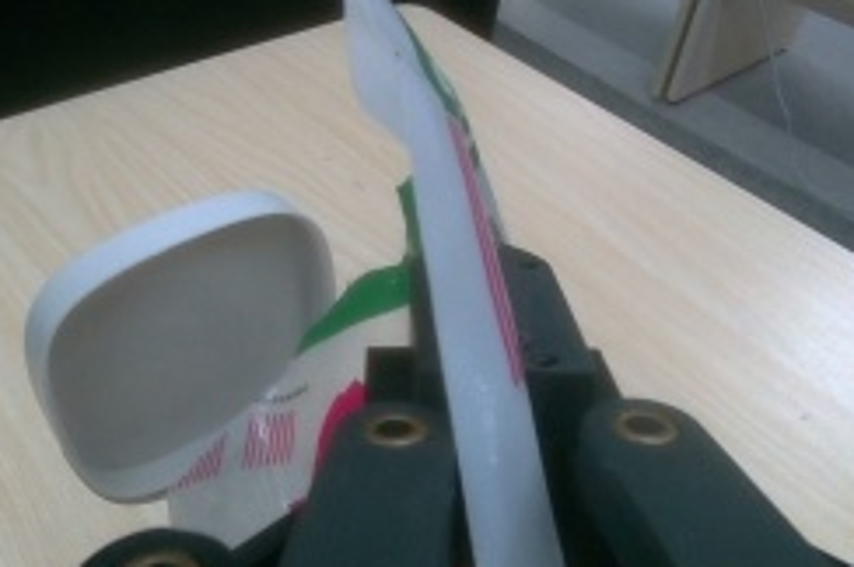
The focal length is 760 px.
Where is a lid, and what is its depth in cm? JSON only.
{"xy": [173, 313], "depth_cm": 17.0}
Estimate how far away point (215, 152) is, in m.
0.481
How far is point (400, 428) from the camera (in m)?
0.072
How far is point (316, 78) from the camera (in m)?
0.554
